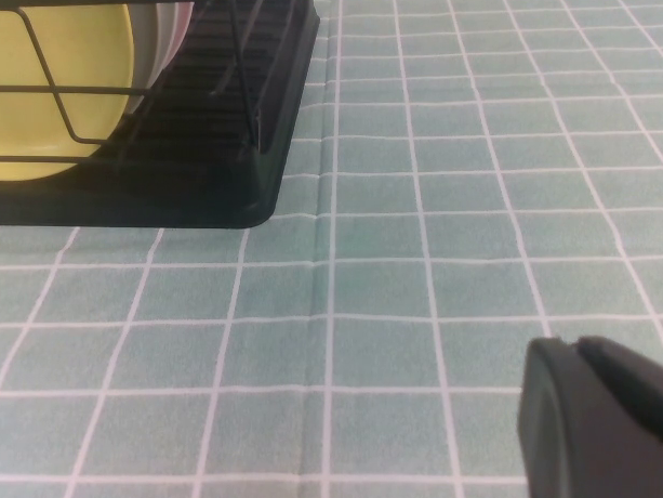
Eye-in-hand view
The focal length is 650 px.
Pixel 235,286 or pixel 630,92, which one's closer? Pixel 235,286.
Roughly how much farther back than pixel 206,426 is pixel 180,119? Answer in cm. 13.1 cm.
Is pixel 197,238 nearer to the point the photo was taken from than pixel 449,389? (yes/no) No.
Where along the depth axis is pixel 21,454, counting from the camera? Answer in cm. 24.9 cm.
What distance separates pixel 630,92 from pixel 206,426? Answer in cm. 35.5 cm.
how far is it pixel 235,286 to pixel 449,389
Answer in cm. 11.4 cm.
